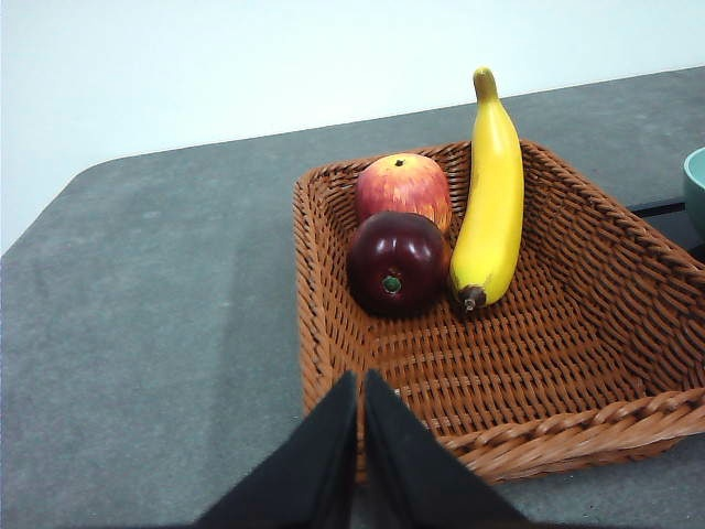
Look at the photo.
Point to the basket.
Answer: (551, 365)
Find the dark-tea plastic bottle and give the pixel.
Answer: No dark-tea plastic bottle in view, so I can't say.
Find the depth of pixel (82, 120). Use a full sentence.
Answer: The estimated depth of pixel (82, 120) from the camera is 64.1 centimeters.
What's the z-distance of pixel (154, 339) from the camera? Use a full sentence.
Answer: The distance from the camera to pixel (154, 339) comes out to 34.1 centimeters.
